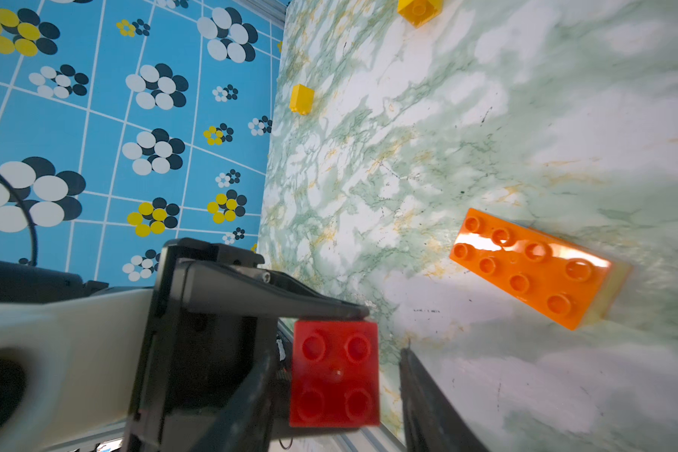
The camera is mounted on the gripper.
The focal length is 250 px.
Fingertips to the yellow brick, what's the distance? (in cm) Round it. 45 cm
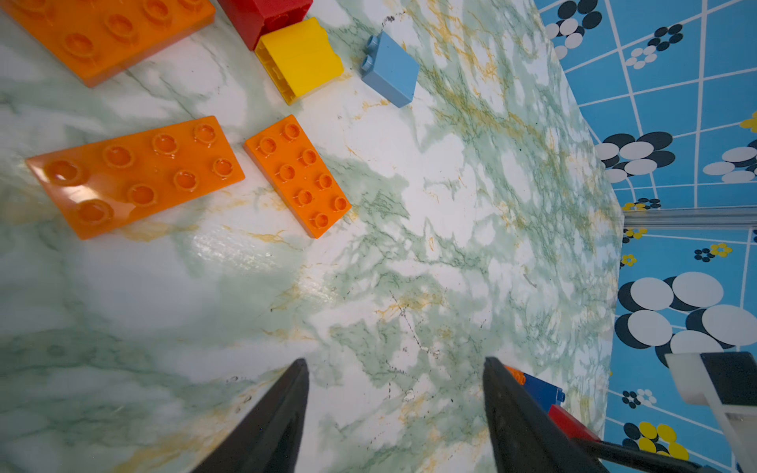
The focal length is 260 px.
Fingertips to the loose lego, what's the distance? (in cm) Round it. 11 cm
